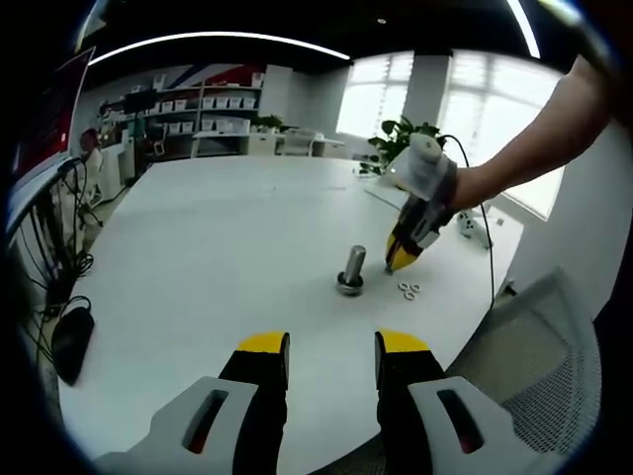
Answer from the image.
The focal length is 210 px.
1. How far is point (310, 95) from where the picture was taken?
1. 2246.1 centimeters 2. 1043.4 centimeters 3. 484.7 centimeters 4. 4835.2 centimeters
3.
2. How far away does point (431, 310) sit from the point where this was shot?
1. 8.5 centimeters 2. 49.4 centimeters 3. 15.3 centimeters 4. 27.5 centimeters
4.
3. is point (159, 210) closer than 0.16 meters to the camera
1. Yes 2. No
2.
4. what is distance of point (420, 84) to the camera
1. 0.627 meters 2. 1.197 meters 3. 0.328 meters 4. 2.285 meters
4.
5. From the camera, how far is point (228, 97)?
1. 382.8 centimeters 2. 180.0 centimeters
1.
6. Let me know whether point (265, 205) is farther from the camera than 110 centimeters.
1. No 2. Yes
1.
